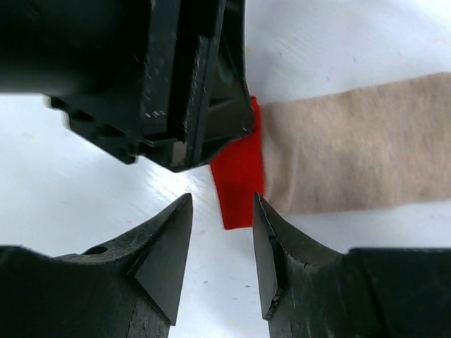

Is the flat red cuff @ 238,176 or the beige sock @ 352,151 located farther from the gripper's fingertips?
beige sock
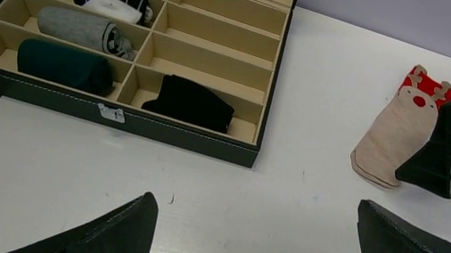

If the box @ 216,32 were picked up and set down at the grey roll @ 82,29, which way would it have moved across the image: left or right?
left
